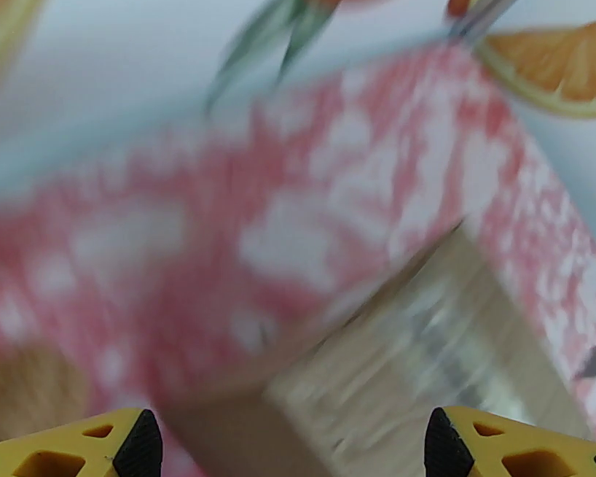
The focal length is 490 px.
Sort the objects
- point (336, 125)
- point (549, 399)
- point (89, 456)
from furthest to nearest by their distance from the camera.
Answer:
1. point (336, 125)
2. point (549, 399)
3. point (89, 456)

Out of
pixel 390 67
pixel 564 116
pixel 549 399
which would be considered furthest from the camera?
pixel 564 116

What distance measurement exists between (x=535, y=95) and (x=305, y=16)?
42.1 centimetres

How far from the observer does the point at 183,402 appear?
0.818ft

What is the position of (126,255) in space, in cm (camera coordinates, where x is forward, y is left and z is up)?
(31.4, 11.4, -1.3)

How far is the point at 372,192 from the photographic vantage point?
1.427ft

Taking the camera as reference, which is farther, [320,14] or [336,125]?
[336,125]

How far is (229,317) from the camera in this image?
0.332 metres

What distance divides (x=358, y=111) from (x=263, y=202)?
6.13 inches

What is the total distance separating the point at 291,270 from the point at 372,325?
0.193 metres

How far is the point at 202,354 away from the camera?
0.313m

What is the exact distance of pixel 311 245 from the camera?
0.384m

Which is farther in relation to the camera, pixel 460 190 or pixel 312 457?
pixel 460 190

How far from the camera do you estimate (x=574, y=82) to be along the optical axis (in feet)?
1.880

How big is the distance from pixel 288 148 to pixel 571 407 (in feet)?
0.977

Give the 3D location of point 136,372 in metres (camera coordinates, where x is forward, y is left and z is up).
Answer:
(0.288, 0.100, -0.085)

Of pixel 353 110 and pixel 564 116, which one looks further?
pixel 564 116

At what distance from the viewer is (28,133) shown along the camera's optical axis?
29.1 centimetres

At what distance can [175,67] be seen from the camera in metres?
0.338

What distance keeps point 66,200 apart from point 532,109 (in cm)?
62.3

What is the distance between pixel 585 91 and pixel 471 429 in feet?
2.135

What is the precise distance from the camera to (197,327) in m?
0.318

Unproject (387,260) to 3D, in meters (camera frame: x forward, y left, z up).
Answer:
(0.414, -0.076, -0.019)
